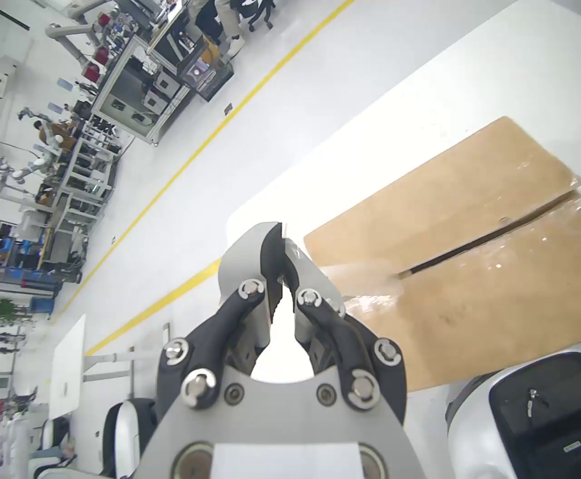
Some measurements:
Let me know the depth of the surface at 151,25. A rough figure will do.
That's 2.2 meters.
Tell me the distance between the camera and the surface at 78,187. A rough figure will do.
The surface at 78,187 sits about 4.0 meters away.
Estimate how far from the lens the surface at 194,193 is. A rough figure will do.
That's 2.2 meters.
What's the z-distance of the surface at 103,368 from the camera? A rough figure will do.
Roughly 2.3 meters from the viewpoint.
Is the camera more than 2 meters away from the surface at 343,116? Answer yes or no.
No.
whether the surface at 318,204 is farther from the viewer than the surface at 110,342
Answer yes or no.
No.
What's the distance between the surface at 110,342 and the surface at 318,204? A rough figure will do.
I'd say 3.2 meters.
